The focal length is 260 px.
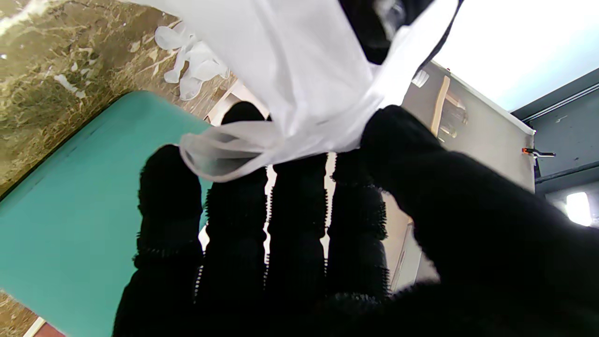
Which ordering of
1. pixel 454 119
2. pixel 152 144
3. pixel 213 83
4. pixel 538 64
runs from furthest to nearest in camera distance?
1. pixel 538 64
2. pixel 454 119
3. pixel 213 83
4. pixel 152 144

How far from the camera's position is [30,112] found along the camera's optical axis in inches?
7.54

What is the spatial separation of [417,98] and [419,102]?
1.6 cm

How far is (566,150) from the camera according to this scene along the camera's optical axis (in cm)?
213.4

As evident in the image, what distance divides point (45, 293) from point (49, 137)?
12.9cm

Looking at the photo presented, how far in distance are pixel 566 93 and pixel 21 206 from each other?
352.5 centimetres

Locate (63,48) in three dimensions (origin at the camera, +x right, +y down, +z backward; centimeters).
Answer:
(-16.8, -8.8, -18.6)

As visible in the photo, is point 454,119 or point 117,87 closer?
point 117,87

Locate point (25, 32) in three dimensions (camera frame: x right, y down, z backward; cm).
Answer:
(-16.7, -8.5, -15.7)

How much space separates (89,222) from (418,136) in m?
0.261

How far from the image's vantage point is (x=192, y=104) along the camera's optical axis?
0.472 metres

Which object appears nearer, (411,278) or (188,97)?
(188,97)

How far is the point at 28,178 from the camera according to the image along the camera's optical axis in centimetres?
21.7

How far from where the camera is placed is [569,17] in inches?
64.72

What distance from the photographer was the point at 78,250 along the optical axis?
8.19 inches

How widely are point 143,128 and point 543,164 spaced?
305.7 cm

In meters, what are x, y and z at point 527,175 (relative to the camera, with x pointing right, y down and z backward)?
(0.942, 0.032, -1.004)

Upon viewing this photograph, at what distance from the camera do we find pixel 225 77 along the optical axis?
0.527 meters

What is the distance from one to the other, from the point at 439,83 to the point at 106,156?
112.9 cm

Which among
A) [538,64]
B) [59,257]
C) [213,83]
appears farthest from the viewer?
[538,64]

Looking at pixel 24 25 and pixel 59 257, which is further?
pixel 59 257

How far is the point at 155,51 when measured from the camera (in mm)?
285

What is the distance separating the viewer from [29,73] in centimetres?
17.4
